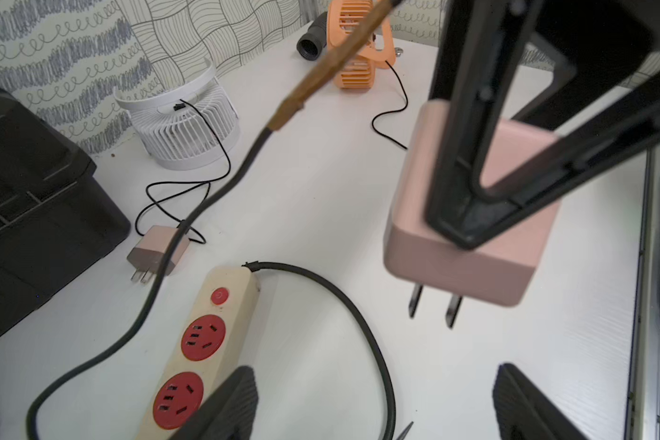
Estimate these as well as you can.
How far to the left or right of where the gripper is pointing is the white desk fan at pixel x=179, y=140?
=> 264 millimetres left
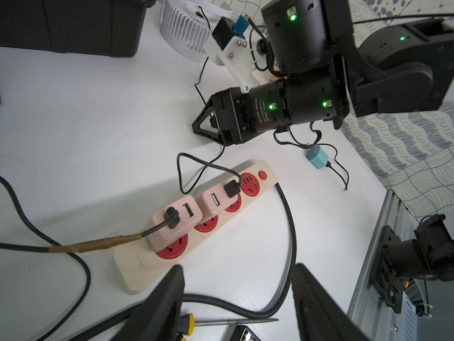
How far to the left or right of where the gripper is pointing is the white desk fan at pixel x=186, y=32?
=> 105 millimetres left
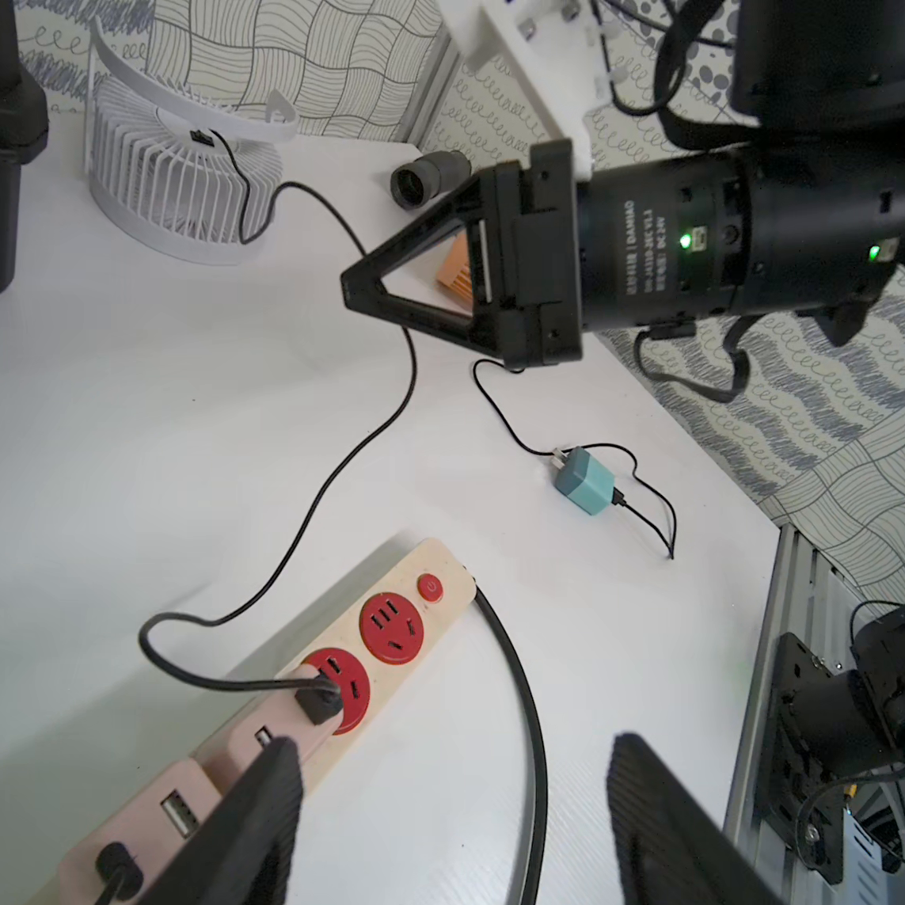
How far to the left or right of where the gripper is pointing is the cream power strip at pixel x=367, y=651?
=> 44 millimetres left
